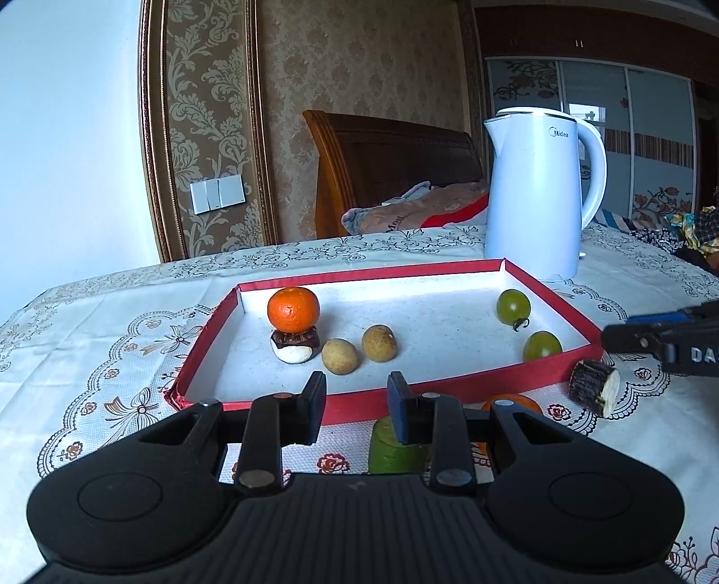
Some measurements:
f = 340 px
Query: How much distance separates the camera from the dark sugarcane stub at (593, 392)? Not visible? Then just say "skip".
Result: Close to 16.4 cm.
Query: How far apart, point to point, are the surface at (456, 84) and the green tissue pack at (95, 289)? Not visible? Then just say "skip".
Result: skip
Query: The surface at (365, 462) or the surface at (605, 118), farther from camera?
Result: It would be the surface at (605, 118).
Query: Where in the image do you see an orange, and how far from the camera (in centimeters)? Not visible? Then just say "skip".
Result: (293, 309), 26.1 cm
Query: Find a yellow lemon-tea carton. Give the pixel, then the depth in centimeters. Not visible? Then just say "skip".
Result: skip
